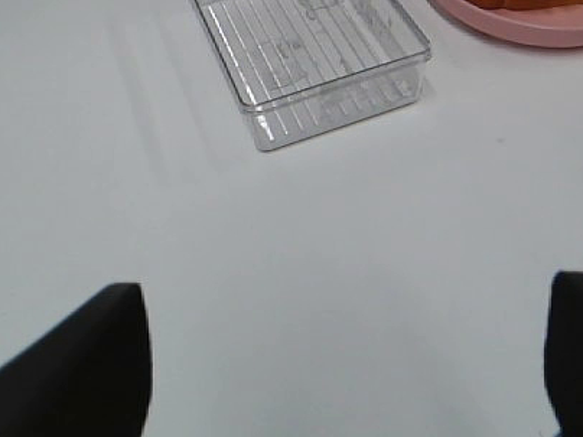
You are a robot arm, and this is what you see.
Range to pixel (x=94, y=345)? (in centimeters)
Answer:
It's about 10.0 centimeters away.
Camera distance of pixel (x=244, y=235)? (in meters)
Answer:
0.441 meters from the camera.
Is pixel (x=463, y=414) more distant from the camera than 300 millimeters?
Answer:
Yes
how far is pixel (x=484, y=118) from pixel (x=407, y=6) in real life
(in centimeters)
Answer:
Roughly 13.4 centimeters.
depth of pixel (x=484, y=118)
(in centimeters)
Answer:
Pixel (x=484, y=118) sits about 47.9 centimeters away.
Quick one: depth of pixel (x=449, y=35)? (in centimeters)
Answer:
The camera is 53.2 centimeters from pixel (x=449, y=35).
